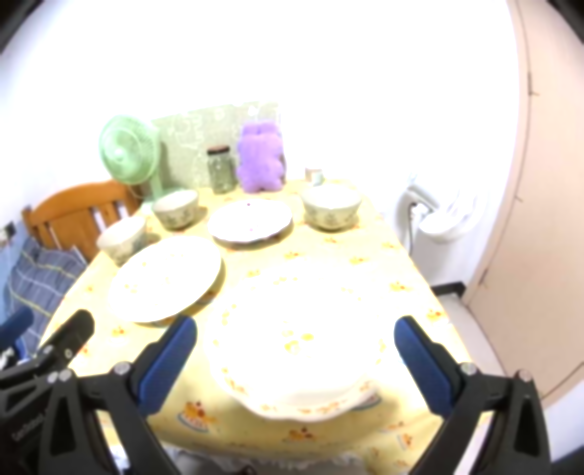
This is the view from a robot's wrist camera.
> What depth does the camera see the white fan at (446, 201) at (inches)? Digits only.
25.0
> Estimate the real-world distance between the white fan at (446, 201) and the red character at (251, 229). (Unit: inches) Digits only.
23.8
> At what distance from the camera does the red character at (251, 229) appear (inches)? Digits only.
19.7
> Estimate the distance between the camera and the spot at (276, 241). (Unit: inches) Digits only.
18.4
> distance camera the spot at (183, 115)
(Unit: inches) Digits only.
25.5
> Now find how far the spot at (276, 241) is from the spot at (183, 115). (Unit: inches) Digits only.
21.9
